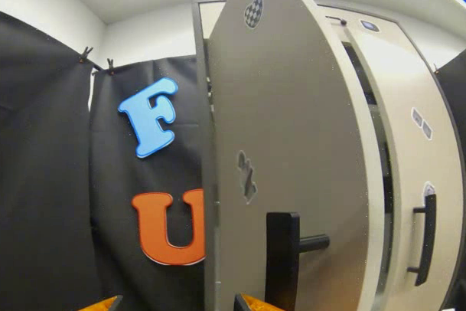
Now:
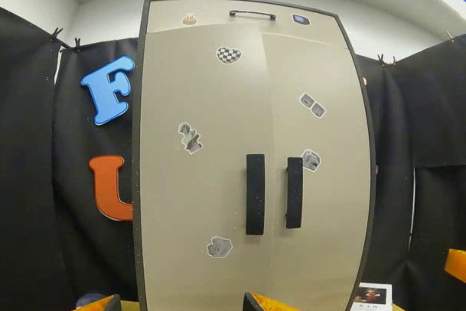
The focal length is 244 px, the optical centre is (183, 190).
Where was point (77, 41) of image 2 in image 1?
[110, 63]
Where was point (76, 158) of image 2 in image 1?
[118, 196]
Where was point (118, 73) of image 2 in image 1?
[160, 98]
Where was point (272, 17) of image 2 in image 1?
[343, 22]
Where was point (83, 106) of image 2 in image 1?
[122, 135]
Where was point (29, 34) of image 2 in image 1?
[56, 52]
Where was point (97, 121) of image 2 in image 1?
[139, 153]
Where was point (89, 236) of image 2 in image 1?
[134, 281]
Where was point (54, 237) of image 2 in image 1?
[94, 282]
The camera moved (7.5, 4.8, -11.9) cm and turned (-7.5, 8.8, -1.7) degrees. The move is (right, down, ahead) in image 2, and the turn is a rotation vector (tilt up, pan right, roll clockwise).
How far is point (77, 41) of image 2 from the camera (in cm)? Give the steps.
Match in image 1: (110, 63)
Lens distortion: too large to triangulate
Depth ≈ 89.3 cm
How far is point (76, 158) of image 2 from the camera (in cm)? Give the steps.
Match in image 1: (118, 196)
Lens distortion: too large to triangulate
Depth ≈ 95.3 cm
